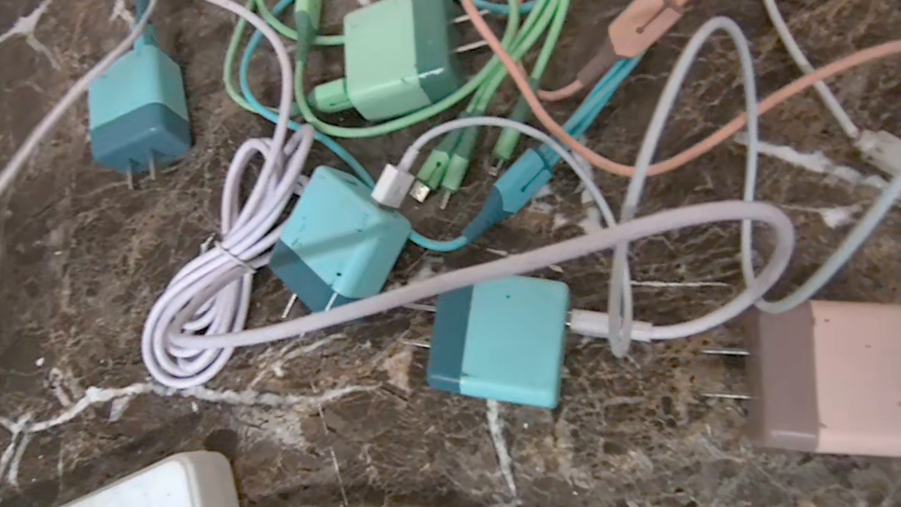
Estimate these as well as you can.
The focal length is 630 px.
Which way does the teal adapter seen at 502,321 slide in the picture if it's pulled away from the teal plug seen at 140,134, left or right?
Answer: right
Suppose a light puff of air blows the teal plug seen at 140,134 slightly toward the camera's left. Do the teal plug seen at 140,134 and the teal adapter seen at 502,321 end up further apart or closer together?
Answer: further apart
